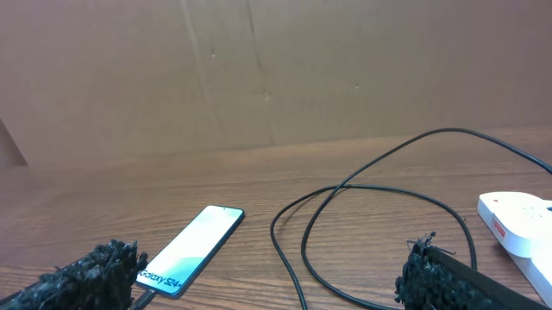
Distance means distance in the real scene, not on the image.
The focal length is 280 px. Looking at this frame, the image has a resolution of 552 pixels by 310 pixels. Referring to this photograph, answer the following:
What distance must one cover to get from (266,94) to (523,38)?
46.9 centimetres

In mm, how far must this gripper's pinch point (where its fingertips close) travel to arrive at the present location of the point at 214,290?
265

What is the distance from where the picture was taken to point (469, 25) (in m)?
0.481

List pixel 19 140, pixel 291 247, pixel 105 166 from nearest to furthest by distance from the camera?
1. pixel 291 247
2. pixel 105 166
3. pixel 19 140

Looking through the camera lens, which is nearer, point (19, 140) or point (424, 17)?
point (424, 17)

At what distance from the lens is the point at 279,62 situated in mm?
580

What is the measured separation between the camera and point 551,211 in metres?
0.254

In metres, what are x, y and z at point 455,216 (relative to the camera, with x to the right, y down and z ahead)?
(0.230, 0.079, 0.350)

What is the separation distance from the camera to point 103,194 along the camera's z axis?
601 mm

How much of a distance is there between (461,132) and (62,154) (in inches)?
41.29

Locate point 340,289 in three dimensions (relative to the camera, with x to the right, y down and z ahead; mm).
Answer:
(70, 142, 290)

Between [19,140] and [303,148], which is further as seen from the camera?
[19,140]

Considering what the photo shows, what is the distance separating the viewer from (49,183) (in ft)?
2.354

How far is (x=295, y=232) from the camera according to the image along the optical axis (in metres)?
0.382

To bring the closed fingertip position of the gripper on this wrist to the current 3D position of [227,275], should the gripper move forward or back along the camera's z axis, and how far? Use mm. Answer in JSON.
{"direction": "forward", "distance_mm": 241}

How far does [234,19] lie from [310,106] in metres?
0.237

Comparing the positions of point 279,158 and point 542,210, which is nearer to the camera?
point 542,210

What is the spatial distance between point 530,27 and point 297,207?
492 mm

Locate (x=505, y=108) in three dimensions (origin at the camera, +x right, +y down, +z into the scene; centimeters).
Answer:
(44.1, -8.5, 52.6)

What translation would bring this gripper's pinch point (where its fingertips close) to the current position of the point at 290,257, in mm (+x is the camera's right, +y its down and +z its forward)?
(21, 93, 247)

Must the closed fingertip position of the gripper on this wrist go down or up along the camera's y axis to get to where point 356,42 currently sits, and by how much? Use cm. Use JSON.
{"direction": "up", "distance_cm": 24.7}

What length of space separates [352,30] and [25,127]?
94.6 cm

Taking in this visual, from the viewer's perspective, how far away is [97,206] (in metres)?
0.558

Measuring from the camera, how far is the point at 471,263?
11.32 inches

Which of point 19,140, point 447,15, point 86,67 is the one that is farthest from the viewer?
point 19,140

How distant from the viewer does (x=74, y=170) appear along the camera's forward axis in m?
0.776

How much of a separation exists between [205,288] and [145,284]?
7.7 cm
